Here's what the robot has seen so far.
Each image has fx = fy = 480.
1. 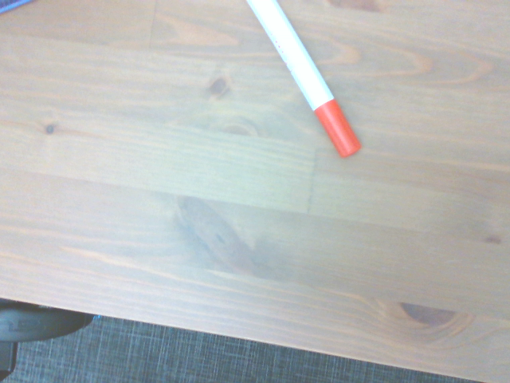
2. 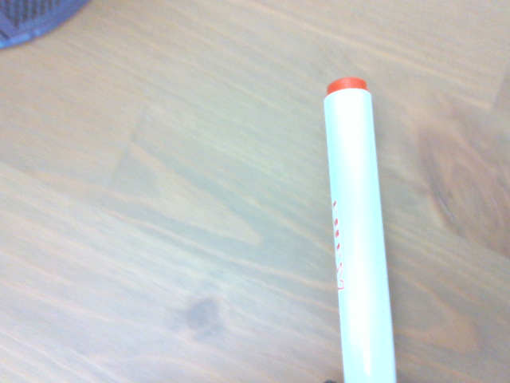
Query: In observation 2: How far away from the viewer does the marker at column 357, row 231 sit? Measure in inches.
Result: 6.2 in
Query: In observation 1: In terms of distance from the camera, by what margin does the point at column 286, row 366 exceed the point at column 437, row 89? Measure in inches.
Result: 27.8 in
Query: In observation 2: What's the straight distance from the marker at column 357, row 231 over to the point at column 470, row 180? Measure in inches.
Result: 2.0 in
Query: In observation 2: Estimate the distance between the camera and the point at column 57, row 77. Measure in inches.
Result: 7.3 in
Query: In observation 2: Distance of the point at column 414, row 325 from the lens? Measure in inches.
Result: 6.6 in
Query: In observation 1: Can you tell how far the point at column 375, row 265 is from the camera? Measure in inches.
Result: 12.2 in
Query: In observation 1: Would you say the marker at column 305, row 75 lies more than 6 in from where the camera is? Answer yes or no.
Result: yes
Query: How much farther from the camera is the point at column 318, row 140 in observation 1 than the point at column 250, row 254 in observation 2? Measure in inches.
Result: 5.6 in
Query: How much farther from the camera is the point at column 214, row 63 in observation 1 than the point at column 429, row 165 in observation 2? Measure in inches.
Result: 5.7 in
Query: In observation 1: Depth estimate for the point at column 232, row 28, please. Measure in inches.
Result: 12.7 in
